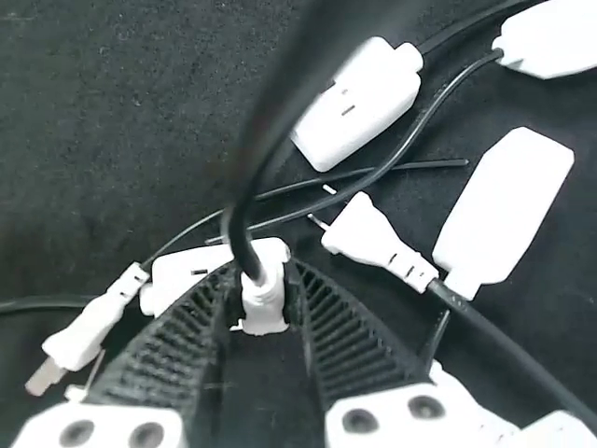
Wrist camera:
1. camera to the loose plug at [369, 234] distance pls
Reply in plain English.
The depth of the loose plug at [369, 234] is 14.6 centimetres.
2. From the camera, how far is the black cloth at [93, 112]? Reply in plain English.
The black cloth at [93, 112] lies at roughly 19.2 centimetres from the camera.
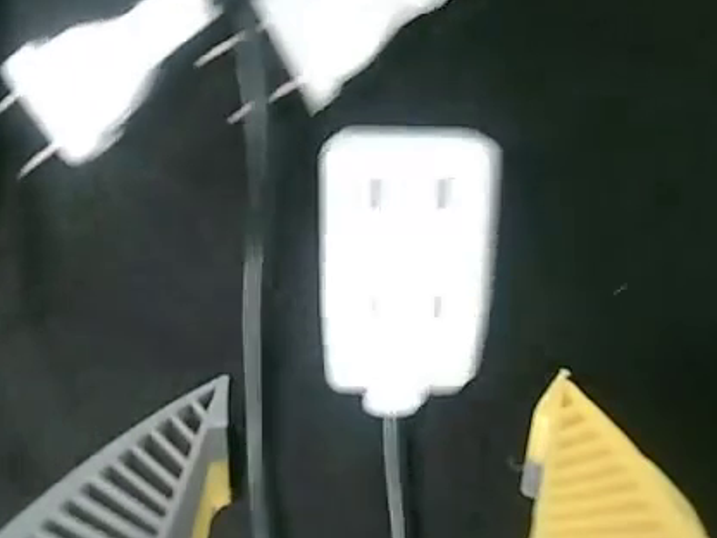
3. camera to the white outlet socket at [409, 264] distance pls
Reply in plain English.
The depth of the white outlet socket at [409, 264] is 15.9 centimetres.
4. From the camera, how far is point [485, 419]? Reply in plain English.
Point [485, 419] lies at roughly 17.2 centimetres from the camera.
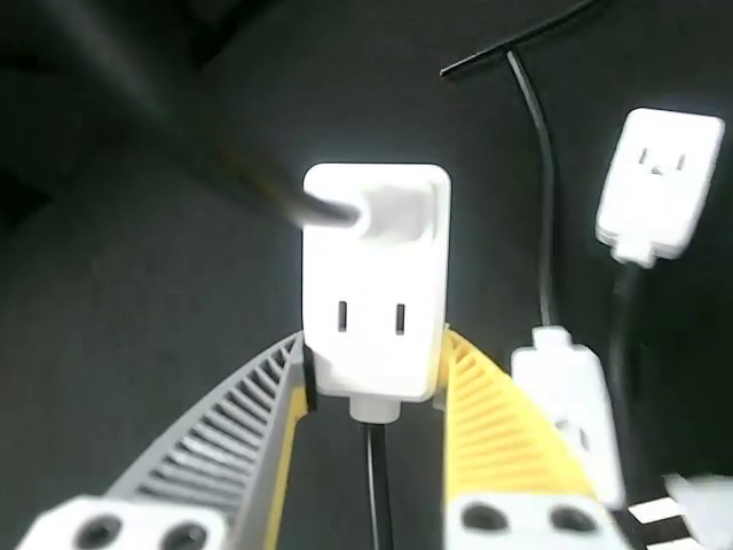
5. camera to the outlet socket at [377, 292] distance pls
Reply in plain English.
The depth of the outlet socket at [377, 292] is 12.2 centimetres.
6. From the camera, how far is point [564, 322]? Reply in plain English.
Point [564, 322] lies at roughly 20.3 centimetres from the camera.
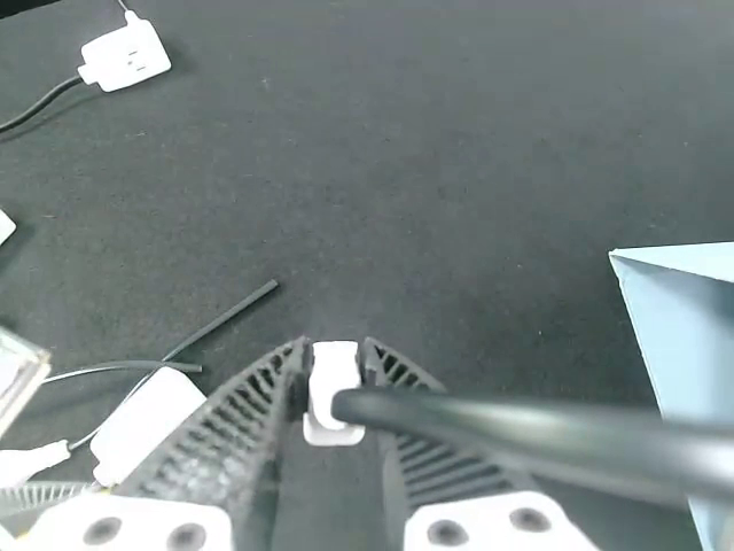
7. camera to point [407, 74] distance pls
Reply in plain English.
The depth of point [407, 74] is 33.3 centimetres.
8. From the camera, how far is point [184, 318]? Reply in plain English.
Point [184, 318] lies at roughly 27.0 centimetres from the camera.
